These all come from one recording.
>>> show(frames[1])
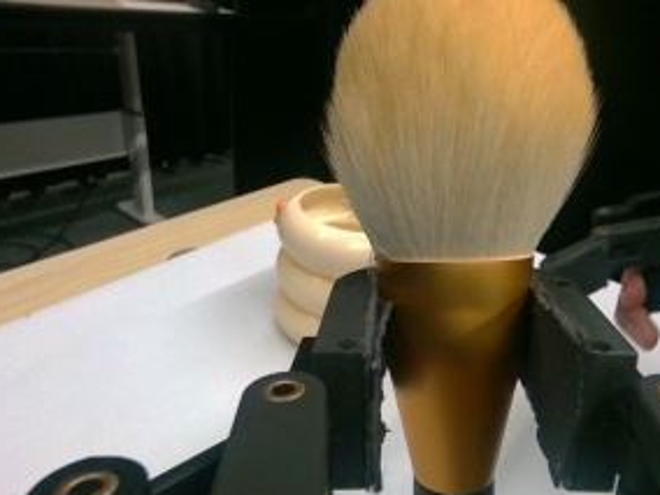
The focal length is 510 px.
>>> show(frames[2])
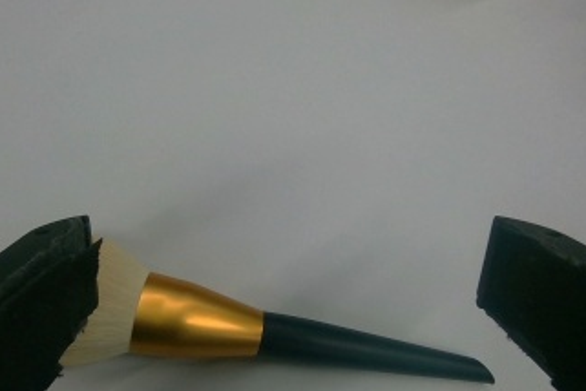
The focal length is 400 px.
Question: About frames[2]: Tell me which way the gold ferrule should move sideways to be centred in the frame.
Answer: right

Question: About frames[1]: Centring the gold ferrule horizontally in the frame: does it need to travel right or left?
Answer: left

